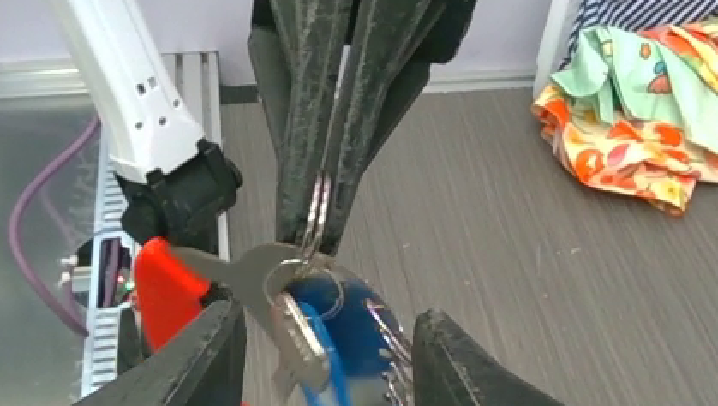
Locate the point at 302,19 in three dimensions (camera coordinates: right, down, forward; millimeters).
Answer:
(-12, -39, 160)

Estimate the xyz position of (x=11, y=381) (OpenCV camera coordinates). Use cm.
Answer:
(-28.6, 14.7, 59.5)

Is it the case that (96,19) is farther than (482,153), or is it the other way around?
(482,153)

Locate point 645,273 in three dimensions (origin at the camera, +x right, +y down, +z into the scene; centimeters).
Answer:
(27.5, 6.8, 71.5)

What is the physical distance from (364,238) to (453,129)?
0.19m

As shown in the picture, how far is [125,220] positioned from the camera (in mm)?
586

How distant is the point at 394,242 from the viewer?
72.1cm

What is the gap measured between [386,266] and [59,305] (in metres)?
0.30

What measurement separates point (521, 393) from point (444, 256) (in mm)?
620

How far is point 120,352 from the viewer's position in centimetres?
61.7

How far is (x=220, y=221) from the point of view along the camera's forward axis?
718 mm

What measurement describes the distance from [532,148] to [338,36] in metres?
0.69

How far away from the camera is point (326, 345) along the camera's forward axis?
16.5 centimetres

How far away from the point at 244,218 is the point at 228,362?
613 millimetres

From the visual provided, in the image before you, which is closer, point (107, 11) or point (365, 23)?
point (365, 23)

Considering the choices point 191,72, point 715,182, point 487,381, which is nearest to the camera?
point 487,381

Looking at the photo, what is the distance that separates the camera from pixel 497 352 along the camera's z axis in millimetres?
646

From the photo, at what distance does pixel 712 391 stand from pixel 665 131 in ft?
0.95

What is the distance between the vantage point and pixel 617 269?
715 mm

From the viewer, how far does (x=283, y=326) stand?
0.554 feet

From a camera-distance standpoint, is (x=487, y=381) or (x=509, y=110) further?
(x=509, y=110)

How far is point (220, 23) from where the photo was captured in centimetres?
86.1

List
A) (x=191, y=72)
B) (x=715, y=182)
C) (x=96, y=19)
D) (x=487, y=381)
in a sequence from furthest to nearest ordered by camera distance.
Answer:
(x=191, y=72)
(x=715, y=182)
(x=96, y=19)
(x=487, y=381)
